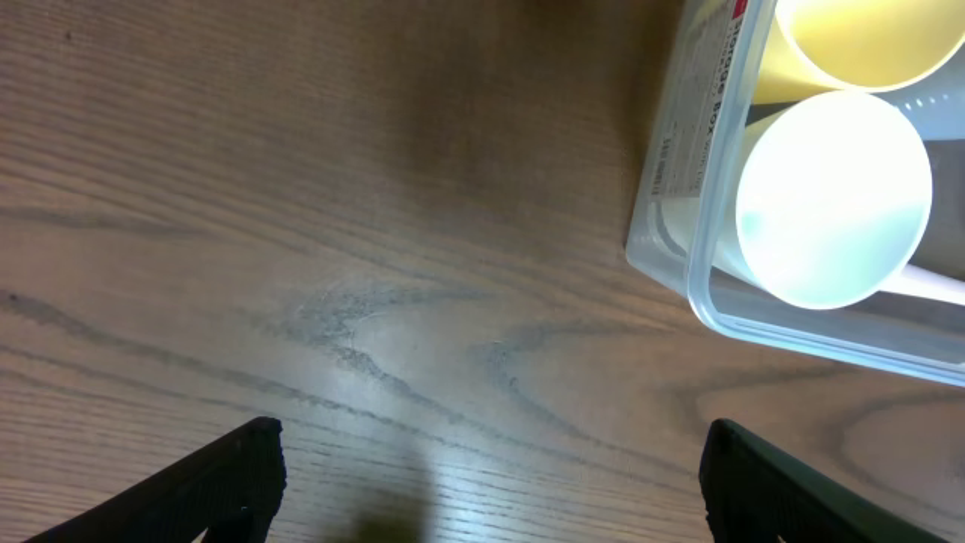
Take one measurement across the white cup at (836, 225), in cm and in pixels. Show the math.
Real size ≈ 7.6 cm
Edges: (832, 92), (840, 306)
Size in the image = √((840 - 832)² + (306 - 92)²) = 214 px
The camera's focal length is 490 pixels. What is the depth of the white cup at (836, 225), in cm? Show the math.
Distance = focal length × real size / size in the image = 490 × 7.6 / 214 = 17.4 cm
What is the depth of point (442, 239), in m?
0.252
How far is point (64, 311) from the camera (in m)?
0.239
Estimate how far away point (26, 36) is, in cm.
22.0
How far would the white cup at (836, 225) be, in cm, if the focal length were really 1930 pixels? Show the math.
Distance = focal length × real size / size in the image = 1930 × 7.6 / 214 = 68.5 cm
